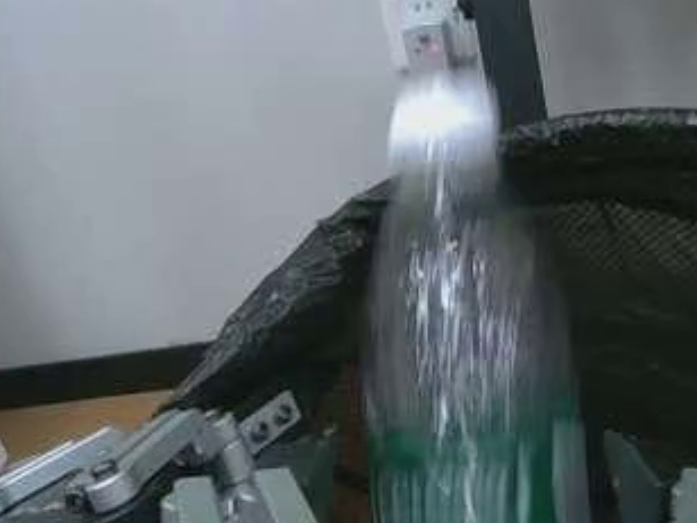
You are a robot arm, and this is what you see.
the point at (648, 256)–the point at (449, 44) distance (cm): 64
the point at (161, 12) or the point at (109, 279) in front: point at (161, 12)
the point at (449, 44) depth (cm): 89
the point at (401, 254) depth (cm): 26
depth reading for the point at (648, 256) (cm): 28
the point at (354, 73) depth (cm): 94
